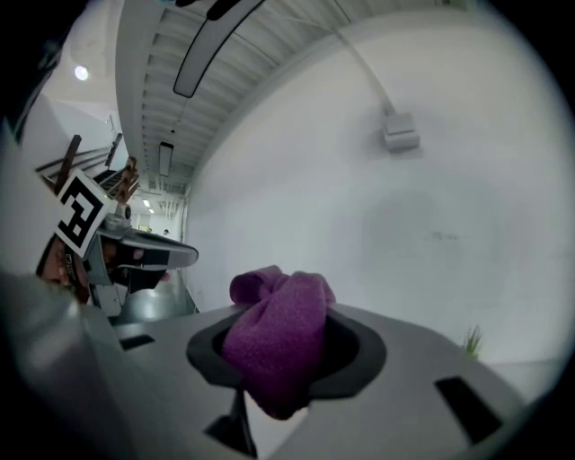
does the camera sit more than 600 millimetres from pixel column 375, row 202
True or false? false
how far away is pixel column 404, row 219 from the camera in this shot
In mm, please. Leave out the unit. 257
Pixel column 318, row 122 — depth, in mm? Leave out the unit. 434
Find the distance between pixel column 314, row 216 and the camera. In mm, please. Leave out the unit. 426
